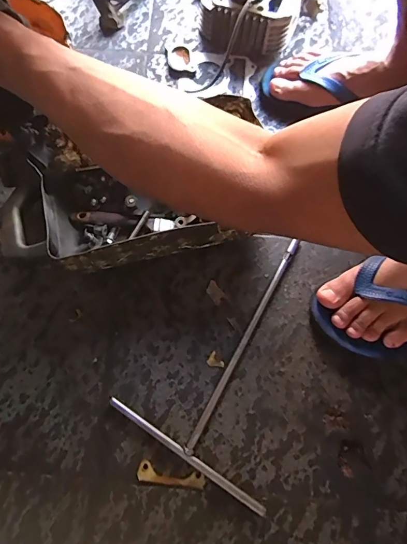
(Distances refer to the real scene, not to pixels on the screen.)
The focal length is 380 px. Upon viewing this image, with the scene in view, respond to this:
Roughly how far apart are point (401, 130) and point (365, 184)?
0.030 meters

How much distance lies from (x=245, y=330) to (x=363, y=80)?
36.3 centimetres

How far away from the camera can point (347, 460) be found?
0.467 meters

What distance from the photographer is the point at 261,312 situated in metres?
0.489

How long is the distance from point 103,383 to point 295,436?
0.226 meters

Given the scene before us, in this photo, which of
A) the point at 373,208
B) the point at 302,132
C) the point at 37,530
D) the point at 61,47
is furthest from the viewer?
the point at 37,530

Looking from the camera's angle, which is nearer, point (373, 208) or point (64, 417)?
point (373, 208)

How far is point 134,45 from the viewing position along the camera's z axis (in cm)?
57.6

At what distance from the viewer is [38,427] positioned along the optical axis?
440 millimetres

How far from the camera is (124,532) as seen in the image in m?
0.426

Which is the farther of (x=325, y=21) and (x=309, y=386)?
(x=325, y=21)

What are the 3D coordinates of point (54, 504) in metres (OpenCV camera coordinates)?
(-0.161, 0.243, 0.424)

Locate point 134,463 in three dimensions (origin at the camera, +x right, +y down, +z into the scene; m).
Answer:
(-0.078, 0.205, 0.440)

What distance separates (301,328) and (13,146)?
1.381ft

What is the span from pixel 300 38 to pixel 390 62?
18.8cm

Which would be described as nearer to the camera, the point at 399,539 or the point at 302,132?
the point at 302,132

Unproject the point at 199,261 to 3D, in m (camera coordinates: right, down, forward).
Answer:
(-0.007, -0.017, 0.505)

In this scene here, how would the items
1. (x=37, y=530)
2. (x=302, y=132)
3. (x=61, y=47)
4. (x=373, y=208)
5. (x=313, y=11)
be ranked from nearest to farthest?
(x=373, y=208) → (x=302, y=132) → (x=61, y=47) → (x=37, y=530) → (x=313, y=11)

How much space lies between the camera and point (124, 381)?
460mm

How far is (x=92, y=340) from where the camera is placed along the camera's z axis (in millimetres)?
468

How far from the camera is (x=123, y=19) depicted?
58.6 centimetres

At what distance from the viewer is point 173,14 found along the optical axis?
1.964ft

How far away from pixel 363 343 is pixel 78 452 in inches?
13.62
